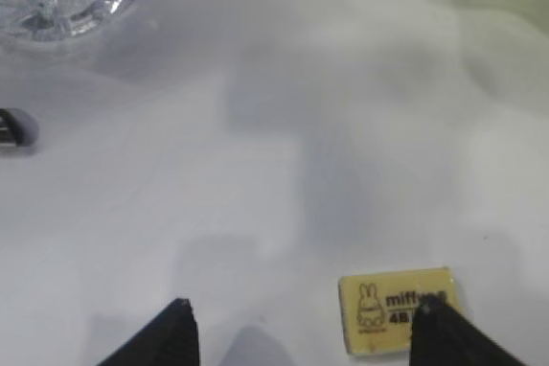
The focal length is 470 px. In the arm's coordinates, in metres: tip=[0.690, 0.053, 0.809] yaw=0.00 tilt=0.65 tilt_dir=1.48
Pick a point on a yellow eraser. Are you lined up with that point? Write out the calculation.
Yellow eraser: pixel (397, 310)
Spot straight below the gripper: (297, 311)
Error right in the image: about 0.028 m
Error up in the image: about -0.001 m
Image right, in the arm's axes = (cos(yaw), sin(yaw)) = (cos(0.00), sin(0.00)) = (1.000, 0.000)
Image up, in the arm's axes = (-sin(yaw), cos(yaw)) = (0.000, 1.000)
Move = error right * image right + error up * image up = 0.028 * (1.000, 0.000) + (-0.001) * (0.000, 1.000) = (0.028, -0.001) m
New position = tip + move = (0.690, 0.053) + (0.028, -0.001) = (0.718, 0.052) m
Length of the move = sqrt(0.028^2 + (-0.001)^2) = 0.028 m
Lined up (within 0.02 m)? 0.028 >= 0.02, so no
